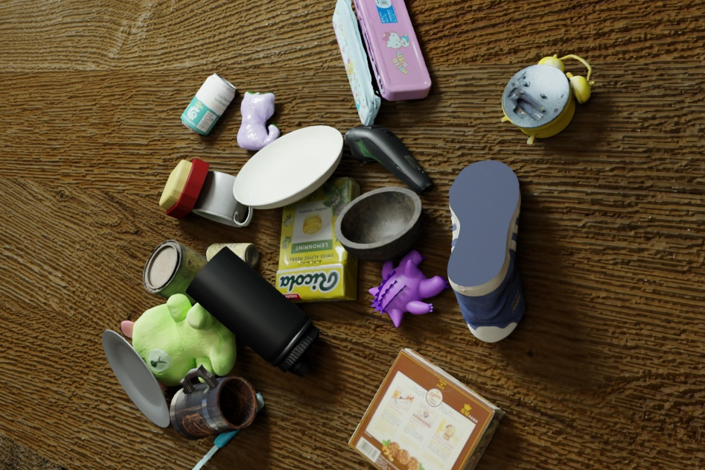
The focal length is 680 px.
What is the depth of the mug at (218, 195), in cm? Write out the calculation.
Edge pixels: (199, 193), (253, 212)
Actual size ≈ 9.0 cm
Apparent size = √((253 − 199)² + (212 − 193)²) = 57 px
Depth = focal length × actual size / apparent size = 680 × 9.0 / 57 = 107.4 cm
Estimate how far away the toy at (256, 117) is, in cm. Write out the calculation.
Edge pixels: (258, 93), (258, 150)
Actual size ≈ 9.4 cm
Apparent size = 150 − 93 = 57 px
Depth = focal length × actual size / apparent size = 680 × 9.4 / 57 = 112.1 cm
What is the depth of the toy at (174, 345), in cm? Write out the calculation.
Edge pixels: (174, 294), (224, 376)
Actual size ≈ 14.8 cm
Apparent size = √((224 − 174)² + (376 − 294)²) = 96 px
Depth = focal length × actual size / apparent size = 680 × 14.8 / 96 = 104.8 cm
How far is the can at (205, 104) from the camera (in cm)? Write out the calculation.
Edge pixels: (226, 79), (191, 129)
Actual size ≈ 10.5 cm
Apparent size = √((226 − 191)² + (129 − 79)²) = 61 px
Depth = focal length × actual size / apparent size = 680 × 10.5 / 61 = 117.0 cm
